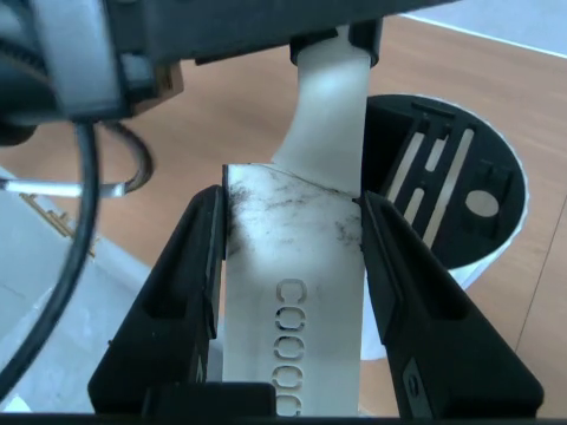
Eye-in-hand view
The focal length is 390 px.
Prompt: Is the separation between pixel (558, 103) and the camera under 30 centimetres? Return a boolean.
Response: False

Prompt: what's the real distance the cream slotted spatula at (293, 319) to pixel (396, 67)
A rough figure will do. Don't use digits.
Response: Sixty centimetres

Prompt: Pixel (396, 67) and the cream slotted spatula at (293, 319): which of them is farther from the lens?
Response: Pixel (396, 67)

